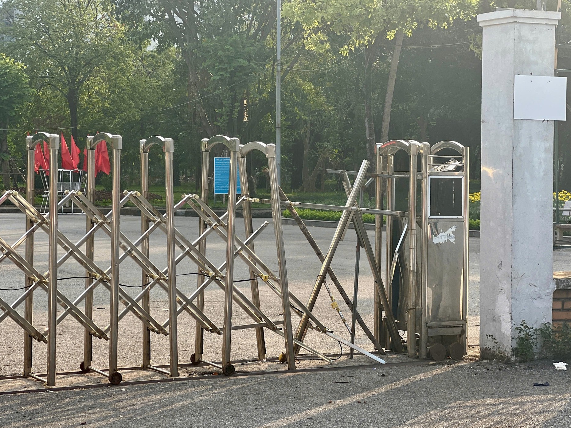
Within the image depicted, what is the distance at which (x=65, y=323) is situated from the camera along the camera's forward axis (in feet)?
25.3

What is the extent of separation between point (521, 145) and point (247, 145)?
6.68 ft

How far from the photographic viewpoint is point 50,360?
4.93 m

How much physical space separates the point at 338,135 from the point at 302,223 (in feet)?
125

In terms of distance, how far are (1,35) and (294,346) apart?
41.6 metres

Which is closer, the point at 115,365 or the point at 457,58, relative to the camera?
the point at 115,365

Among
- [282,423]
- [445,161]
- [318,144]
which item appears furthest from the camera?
[318,144]

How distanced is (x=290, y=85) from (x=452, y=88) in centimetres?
854

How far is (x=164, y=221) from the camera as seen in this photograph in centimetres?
557

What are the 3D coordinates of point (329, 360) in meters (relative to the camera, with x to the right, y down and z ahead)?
(0.33, 1.11, 5.89)

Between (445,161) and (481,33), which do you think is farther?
(481,33)

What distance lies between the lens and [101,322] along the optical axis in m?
7.64

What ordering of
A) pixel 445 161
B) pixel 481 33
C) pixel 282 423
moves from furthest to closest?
pixel 481 33 > pixel 445 161 > pixel 282 423

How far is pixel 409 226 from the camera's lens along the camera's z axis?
599 centimetres

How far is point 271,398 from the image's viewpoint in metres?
4.83

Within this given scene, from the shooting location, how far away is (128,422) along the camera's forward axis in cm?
430

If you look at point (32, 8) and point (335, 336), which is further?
point (32, 8)

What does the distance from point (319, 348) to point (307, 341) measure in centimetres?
26

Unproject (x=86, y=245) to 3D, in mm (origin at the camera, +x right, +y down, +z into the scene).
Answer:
(-1474, 231, 5810)

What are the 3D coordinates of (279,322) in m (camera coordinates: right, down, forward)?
(-0.04, 0.83, 5.96)

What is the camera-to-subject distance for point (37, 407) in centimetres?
455

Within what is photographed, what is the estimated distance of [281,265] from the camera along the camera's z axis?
5401mm

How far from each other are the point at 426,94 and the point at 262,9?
1091cm
